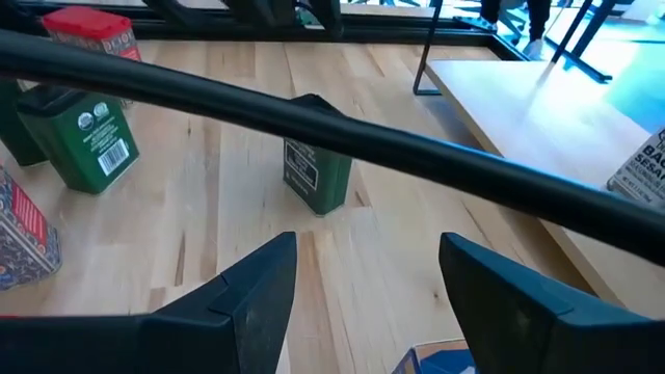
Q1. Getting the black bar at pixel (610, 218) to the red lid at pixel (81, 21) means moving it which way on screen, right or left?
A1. left

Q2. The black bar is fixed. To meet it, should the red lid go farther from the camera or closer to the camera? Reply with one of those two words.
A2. closer

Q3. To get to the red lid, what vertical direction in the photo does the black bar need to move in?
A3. up

